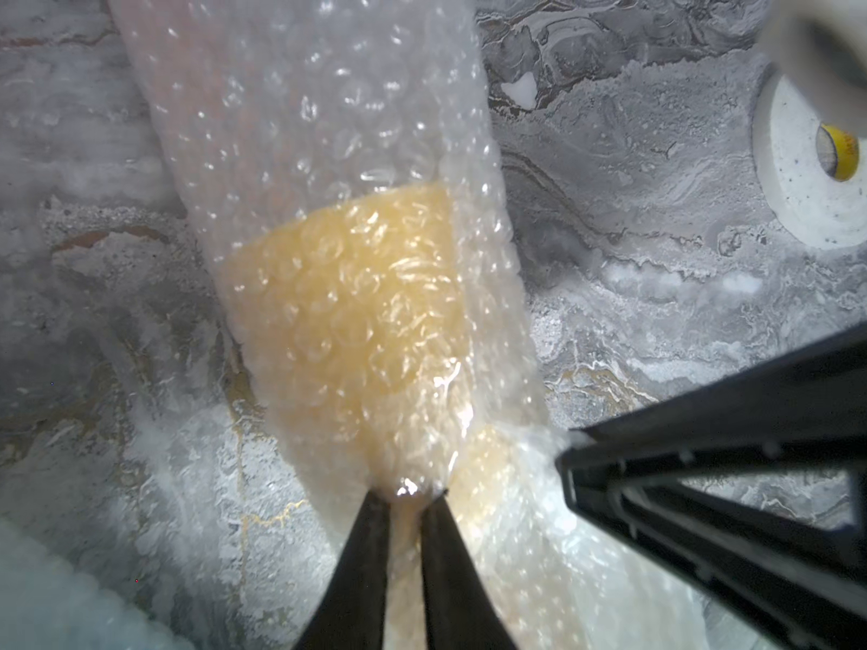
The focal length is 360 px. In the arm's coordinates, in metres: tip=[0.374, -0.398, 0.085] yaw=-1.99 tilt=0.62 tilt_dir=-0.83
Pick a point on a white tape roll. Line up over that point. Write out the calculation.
White tape roll: at (818, 184)
Spot straight below the gripper: (409, 516)
Error right in the image ≈ 0.288 m
Error up in the image ≈ 0.138 m
Image right, in the arm's axes = (cos(yaw), sin(yaw)) = (cos(-1.99), sin(-1.99)) = (-0.407, -0.913)
Image up, in the arm's axes = (-sin(yaw), cos(yaw)) = (0.913, -0.407)
Move = error right × image right + error up × image up = 0.288 × (-0.407, -0.913) + 0.138 × (0.913, -0.407) = (0.009, -0.319) m
Goal = tip + move = (0.374, -0.398) + (0.009, -0.319) = (0.383, -0.717) m
Distance to move = √(0.009² + (-0.319)²) = 0.319 m
Lined up already (within 0.02 m)? 0.319 ≥ 0.02, so no
